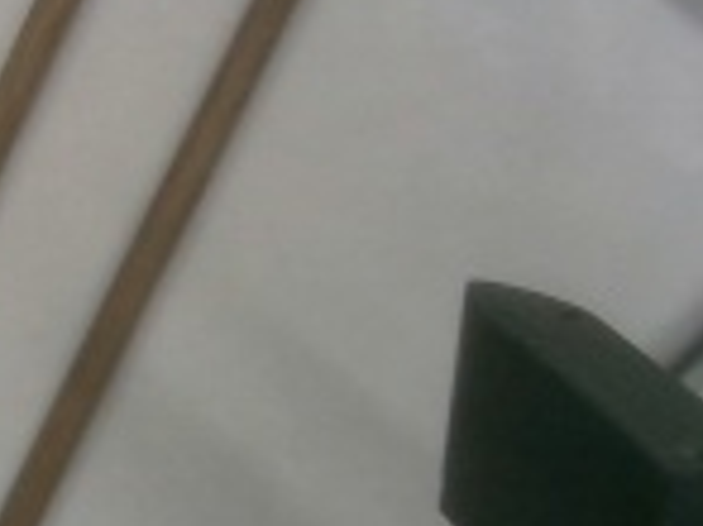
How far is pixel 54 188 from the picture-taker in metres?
0.163

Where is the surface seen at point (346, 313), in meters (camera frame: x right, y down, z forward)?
(-0.002, 0.008, 0.169)

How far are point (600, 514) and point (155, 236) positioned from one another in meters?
0.098

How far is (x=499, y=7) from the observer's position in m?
0.187

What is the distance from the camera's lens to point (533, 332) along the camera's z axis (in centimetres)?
9.7

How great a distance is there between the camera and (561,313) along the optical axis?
10.1 cm

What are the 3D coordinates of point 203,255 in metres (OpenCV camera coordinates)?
(-0.024, -0.001, 0.166)

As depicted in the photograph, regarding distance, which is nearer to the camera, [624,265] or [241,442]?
[241,442]

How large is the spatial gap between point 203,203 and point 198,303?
0.65 inches

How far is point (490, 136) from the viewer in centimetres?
18.1

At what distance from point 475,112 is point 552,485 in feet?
0.334

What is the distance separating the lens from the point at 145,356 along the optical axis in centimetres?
16.0

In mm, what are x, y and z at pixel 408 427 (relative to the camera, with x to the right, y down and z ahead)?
(8, 26, 167)

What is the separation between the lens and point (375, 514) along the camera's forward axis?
0.533 ft

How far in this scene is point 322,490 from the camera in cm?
16.1

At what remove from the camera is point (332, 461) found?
0.534ft

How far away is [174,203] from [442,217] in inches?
1.70

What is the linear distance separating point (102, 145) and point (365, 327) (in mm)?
51
